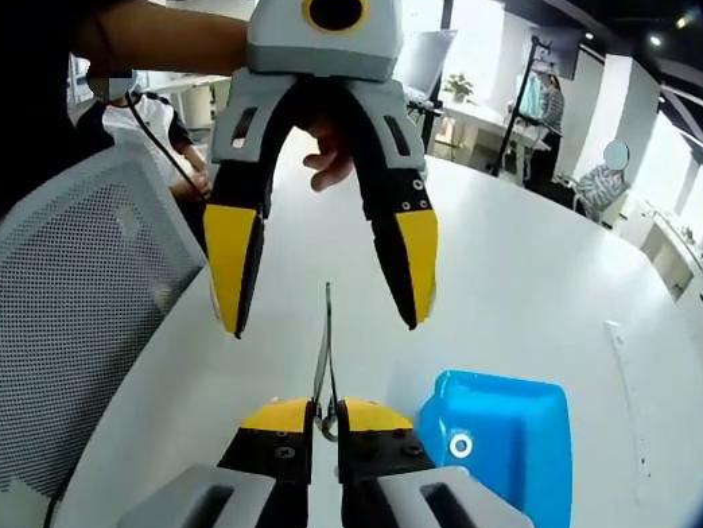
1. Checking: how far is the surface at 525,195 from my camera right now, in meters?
Maybe 0.611 meters.
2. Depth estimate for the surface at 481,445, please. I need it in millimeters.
It's about 178 millimeters away.
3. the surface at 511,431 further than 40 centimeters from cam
no
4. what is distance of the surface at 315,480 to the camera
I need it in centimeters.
15.1 centimeters or so.
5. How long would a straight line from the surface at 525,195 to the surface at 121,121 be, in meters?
Looks like 1.154 meters.
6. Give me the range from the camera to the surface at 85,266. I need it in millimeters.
Roughly 166 millimeters from the viewpoint.
